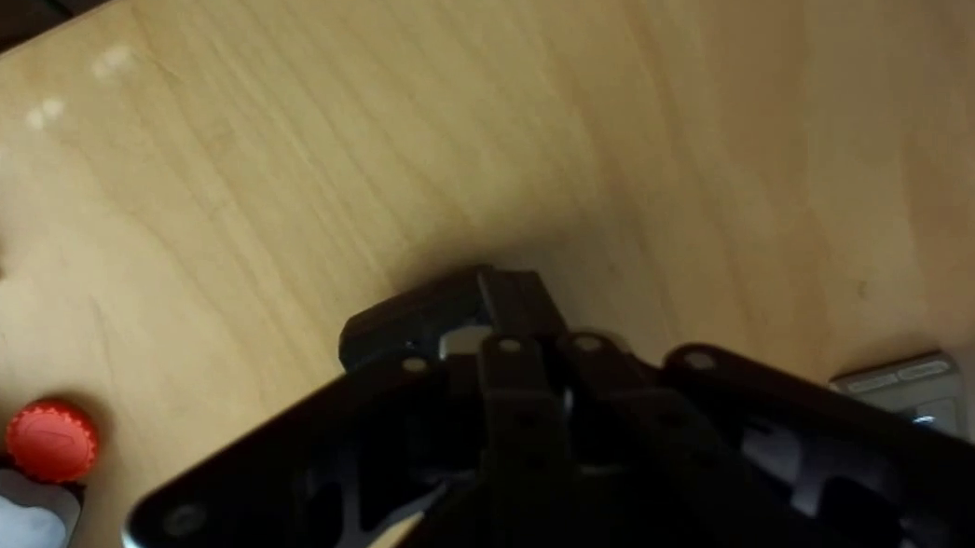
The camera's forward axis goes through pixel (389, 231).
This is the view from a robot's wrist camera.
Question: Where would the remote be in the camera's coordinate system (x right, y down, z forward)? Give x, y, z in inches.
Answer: (0.1, 1.0, 7.9)

